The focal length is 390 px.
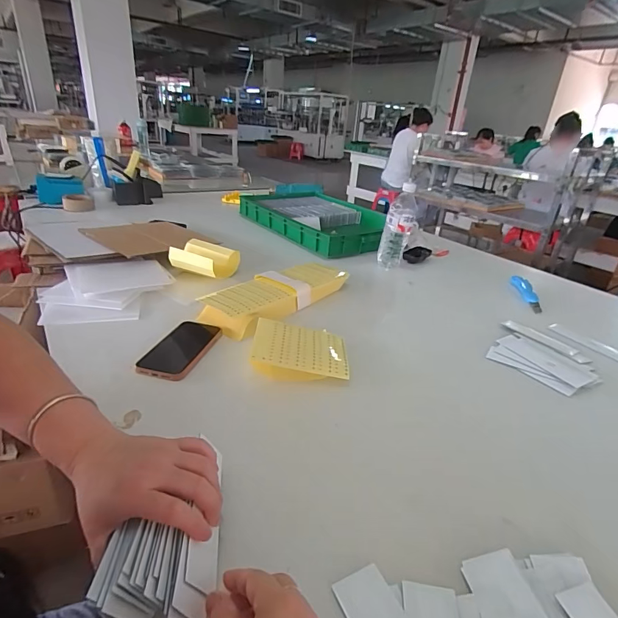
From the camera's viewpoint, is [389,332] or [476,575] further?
[389,332]

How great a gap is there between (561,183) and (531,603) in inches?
98.85

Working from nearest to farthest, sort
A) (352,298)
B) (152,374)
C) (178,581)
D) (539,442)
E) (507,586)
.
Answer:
(178,581)
(507,586)
(152,374)
(539,442)
(352,298)

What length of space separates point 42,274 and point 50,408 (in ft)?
1.949

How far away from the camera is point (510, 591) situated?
1.040 feet

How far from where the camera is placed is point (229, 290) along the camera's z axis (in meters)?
0.765

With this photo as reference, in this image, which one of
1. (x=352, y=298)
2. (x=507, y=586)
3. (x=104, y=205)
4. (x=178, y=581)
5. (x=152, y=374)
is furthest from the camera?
(x=104, y=205)

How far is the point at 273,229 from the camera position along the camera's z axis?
4.092ft

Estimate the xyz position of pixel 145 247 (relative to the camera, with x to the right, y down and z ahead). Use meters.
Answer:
(-0.381, -0.145, 0.903)

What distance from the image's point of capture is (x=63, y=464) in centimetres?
34.4

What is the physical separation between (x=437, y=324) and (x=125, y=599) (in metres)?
0.672

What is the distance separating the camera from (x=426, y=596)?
320 millimetres

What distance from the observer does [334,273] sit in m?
0.881

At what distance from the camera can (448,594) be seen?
0.325 meters

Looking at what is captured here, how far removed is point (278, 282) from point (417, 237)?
0.605 meters

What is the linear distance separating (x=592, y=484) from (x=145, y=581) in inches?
25.67

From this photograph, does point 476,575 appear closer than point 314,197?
Yes

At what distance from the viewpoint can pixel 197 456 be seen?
0.357 m

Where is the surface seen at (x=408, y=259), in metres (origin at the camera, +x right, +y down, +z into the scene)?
(0.281, -0.138, 1.090)

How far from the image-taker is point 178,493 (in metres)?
0.323

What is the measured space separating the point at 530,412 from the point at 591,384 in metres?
0.103

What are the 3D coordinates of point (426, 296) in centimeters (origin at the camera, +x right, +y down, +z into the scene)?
(27.8, -2.9, 91.1)

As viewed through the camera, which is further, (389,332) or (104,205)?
(104,205)
